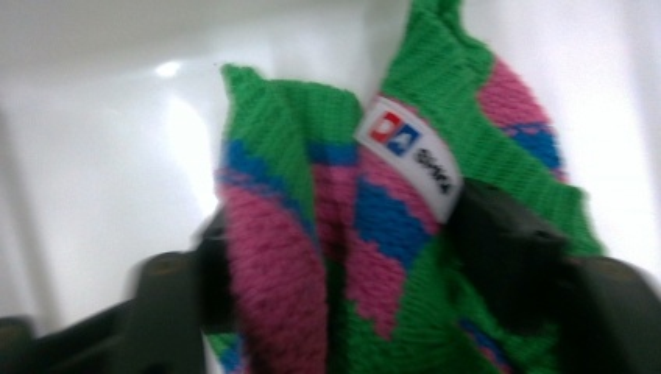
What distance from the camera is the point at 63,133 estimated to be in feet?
0.35

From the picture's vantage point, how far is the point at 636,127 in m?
0.12

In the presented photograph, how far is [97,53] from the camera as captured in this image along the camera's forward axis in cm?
10.5

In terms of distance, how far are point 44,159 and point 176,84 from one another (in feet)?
0.16

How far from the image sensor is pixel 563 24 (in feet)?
0.38

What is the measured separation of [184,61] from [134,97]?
20 mm

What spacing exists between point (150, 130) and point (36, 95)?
0.116 ft

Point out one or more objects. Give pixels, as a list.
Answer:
- knitted cloth [390,226]
- small white label [409,156]

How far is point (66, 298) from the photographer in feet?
0.36

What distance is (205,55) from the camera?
107 millimetres

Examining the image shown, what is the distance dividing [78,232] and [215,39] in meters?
0.08

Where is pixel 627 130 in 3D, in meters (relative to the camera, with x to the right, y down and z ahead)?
(0.105, -0.020, 0.119)

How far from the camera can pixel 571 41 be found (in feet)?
0.38

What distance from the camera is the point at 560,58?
4.55 inches

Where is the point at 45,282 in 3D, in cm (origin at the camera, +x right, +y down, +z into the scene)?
(-9.2, 3.1, 10.9)
